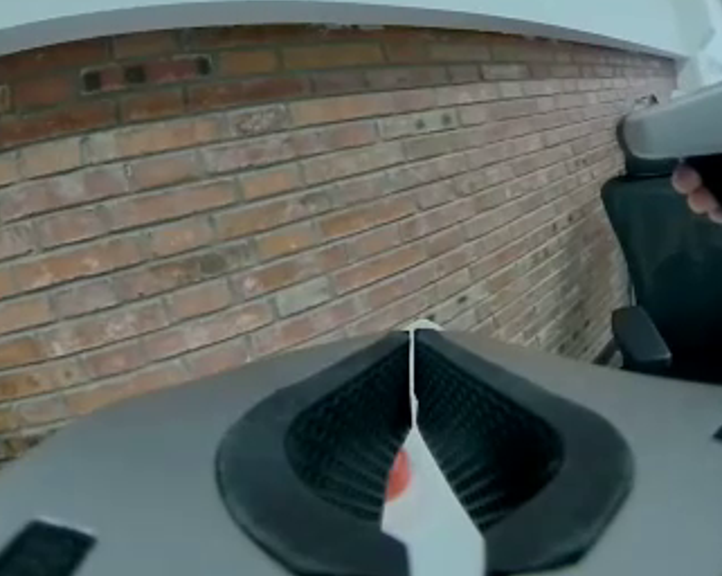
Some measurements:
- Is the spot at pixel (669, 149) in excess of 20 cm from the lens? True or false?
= False
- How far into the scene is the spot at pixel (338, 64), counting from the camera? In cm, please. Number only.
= 57.5
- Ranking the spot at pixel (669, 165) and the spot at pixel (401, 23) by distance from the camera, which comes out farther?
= spot at pixel (669, 165)
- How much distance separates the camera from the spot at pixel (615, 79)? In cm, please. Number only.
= 106.4
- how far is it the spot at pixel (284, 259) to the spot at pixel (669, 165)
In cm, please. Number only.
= 110.5
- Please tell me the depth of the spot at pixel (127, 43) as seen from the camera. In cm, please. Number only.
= 41.5
